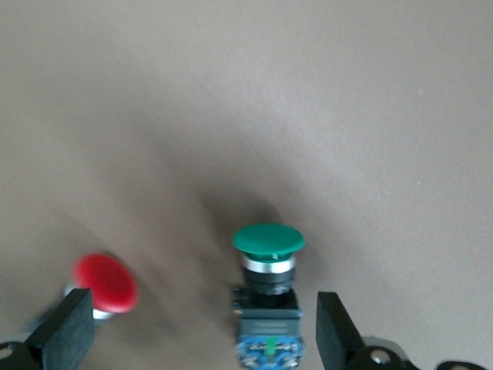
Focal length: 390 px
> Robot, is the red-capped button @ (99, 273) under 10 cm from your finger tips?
yes
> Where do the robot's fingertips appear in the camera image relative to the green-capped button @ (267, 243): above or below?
below
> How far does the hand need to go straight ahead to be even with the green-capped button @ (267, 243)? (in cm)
3.4 cm
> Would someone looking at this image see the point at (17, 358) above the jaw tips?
no
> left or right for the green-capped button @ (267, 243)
right
